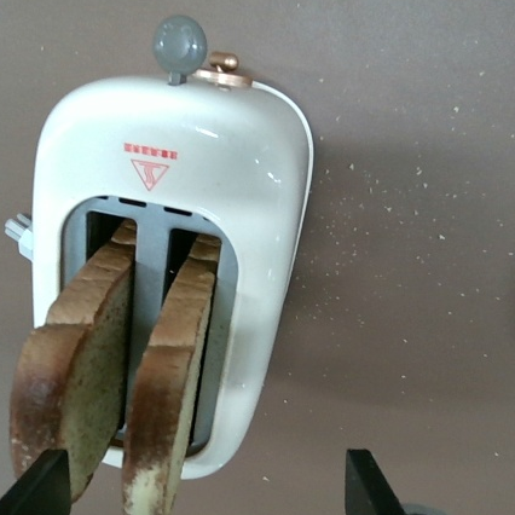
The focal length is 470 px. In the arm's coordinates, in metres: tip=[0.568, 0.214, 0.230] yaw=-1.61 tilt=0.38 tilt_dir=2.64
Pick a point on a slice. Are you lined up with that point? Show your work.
Slice: pixel (160, 415)
Going straight down, the gripper lands at: (244, 344)
Offset right in the image: about -0.019 m
Offset up in the image: about 0.010 m, ignoring height (the point only appears below the landing spot because of the viewpoint)
Image right, in the arm's axes = (cos(yaw), sin(yaw)) = (cos(-1.61), sin(-1.61)) = (-0.039, -0.999)
Image up, in the arm's axes = (-sin(yaw), cos(yaw)) = (0.999, -0.039)
Move = offset right * image right + offset up * image up = -0.019 * (-0.039, -0.999) + 0.010 * (0.999, -0.039) = (0.011, 0.019) m
Goal = tip + move = (0.568, 0.214) + (0.011, 0.019) = (0.579, 0.233) m
Distance to move = sqrt(0.011^2 + 0.019^2) = 0.022 m
Lined up (within 0.02 m)? 0.022 >= 0.02, so no
